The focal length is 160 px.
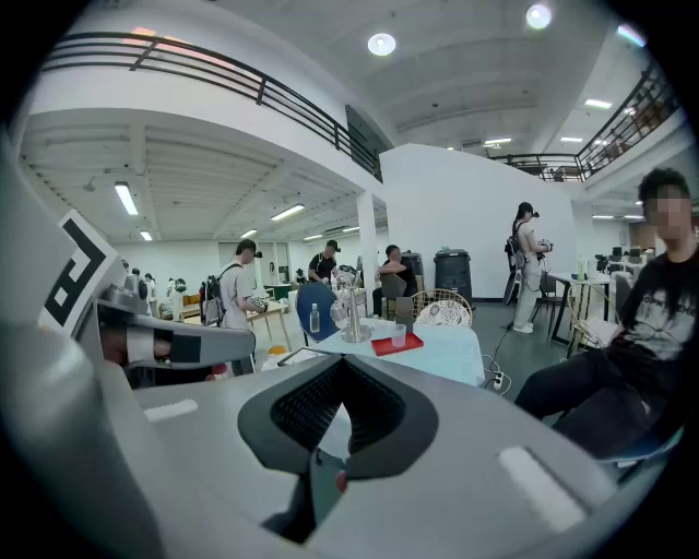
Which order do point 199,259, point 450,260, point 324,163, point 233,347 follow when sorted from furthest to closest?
1. point 199,259
2. point 450,260
3. point 324,163
4. point 233,347

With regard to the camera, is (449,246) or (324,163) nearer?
(324,163)

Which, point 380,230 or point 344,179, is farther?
point 380,230

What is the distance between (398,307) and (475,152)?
709.4 centimetres

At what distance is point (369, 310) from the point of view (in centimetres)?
286.4

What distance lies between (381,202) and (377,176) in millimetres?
836

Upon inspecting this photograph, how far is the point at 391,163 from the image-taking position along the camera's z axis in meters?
3.369

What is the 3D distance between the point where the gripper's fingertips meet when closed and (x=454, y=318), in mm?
1184

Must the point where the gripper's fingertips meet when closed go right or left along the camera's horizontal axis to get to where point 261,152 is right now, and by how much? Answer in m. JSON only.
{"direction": "left", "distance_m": 1.157}

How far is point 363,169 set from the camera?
2.895 meters

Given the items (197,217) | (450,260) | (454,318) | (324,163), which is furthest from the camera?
(197,217)

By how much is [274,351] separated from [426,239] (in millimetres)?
3242

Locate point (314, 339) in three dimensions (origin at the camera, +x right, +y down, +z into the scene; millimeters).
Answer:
(-273, 523, 1297)

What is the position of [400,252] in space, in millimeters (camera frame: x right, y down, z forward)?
(715, -306, 2160)

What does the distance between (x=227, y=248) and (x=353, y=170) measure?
5.275 m

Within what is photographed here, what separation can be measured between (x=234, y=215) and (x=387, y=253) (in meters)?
3.617

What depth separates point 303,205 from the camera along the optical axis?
3.245 meters

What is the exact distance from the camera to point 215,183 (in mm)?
2184

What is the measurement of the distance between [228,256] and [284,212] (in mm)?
3553

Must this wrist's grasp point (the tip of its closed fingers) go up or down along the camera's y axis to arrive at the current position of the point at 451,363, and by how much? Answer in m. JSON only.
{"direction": "down", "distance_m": 0.238}

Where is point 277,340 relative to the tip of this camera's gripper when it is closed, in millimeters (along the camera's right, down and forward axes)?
(-1147, 1027, 2434)

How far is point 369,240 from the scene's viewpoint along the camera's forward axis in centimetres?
300.4

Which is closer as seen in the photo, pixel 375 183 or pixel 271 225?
pixel 375 183

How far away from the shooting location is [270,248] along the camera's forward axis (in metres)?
5.570

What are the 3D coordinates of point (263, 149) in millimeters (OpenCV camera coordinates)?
(-931, -1412, 1466)

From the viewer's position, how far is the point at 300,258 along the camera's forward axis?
18.694 ft

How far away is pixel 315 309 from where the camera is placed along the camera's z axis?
1366 millimetres
